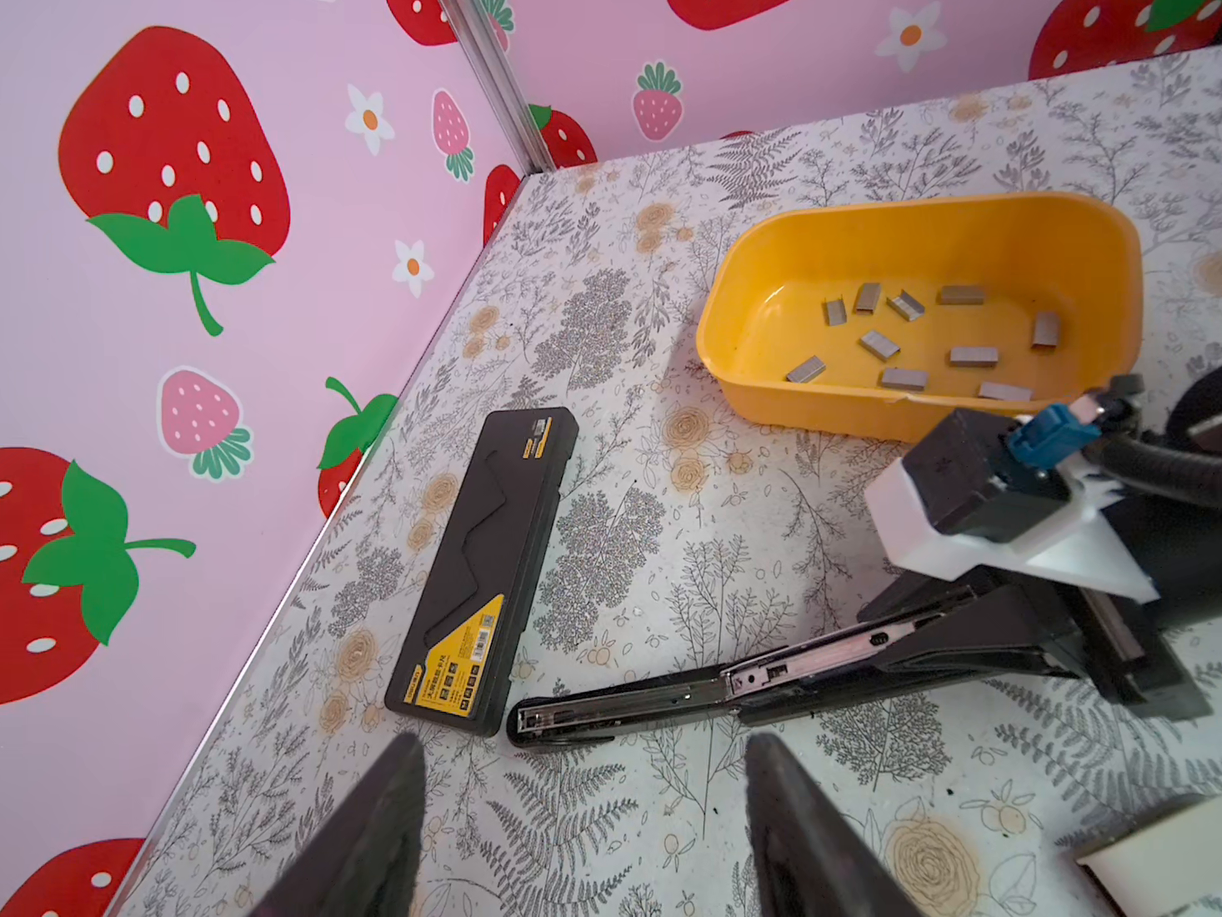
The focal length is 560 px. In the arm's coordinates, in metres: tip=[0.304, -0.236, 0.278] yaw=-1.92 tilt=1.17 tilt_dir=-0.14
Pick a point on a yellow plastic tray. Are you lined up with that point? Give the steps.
Yellow plastic tray: pixel (1047, 248)
Where the gripper would land if lowered straight down: (809, 854)
Gap right in the picture ≈ 0.231 m
Gap up in the picture ≈ 0.304 m
Picture right, in the arm's axes = (cos(yaw), sin(yaw)) = (cos(-1.92), sin(-1.92)) = (-0.342, -0.940)
Picture up, in the arm's axes = (-sin(yaw), cos(yaw)) = (0.940, -0.342)
Move = gap right * picture right + gap up * picture up = 0.231 * (-0.342, -0.940) + 0.304 * (0.940, -0.342) = (0.207, -0.321) m
Goal = tip + move = (0.304, -0.236) + (0.207, -0.321) = (0.511, -0.557) m
Length of the move = sqrt(0.207^2 + (-0.321)^2) = 0.382 m
Lined up (within 0.02 m)? 0.382 >= 0.02, so no
